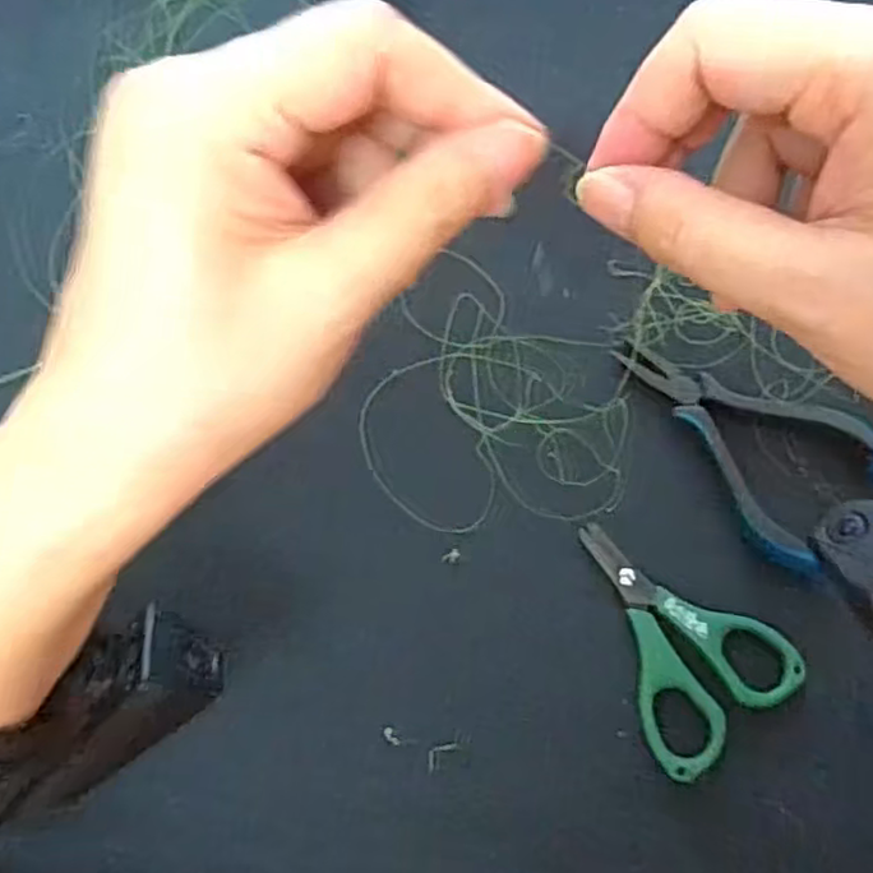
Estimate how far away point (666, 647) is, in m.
0.316
